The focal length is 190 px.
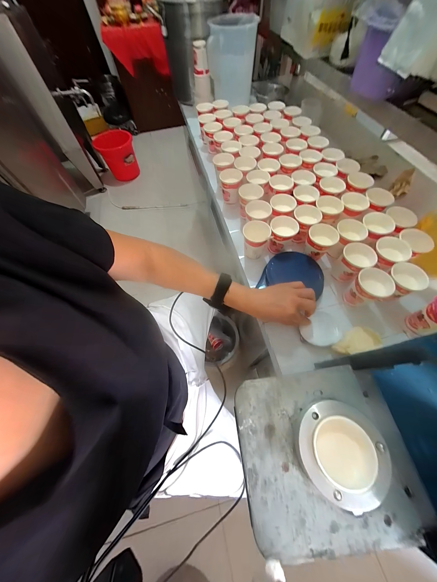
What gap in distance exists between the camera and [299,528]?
0.21 m

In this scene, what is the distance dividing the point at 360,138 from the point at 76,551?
3.727 feet

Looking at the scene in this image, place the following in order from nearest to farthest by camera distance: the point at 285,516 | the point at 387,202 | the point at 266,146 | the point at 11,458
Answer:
the point at 11,458, the point at 285,516, the point at 387,202, the point at 266,146

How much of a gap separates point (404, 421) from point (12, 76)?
2799 millimetres

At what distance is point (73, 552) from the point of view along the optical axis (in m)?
0.17

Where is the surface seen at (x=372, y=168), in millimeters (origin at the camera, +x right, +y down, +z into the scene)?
(605, -483, 744)

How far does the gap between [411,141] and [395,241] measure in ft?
0.85

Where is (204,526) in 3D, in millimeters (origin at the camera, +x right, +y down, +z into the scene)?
(-61, 1013, 812)

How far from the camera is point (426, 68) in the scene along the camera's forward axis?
1.172ft

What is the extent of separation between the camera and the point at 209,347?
0.97m

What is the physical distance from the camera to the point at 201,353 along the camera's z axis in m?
0.57

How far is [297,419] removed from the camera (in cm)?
25.5

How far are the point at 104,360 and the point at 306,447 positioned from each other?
0.26 m

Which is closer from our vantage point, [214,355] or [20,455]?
[20,455]

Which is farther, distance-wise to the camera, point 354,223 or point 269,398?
point 354,223

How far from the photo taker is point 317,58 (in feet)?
2.19

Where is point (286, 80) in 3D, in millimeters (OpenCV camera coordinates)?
(432, -1340, 1202)

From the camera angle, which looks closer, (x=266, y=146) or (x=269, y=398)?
(x=269, y=398)

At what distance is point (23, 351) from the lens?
144mm

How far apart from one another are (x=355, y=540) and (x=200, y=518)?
1.00 m

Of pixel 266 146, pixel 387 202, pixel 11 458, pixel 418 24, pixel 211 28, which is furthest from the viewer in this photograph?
pixel 211 28

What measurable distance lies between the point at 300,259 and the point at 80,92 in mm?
2240

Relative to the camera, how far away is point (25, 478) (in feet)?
0.46
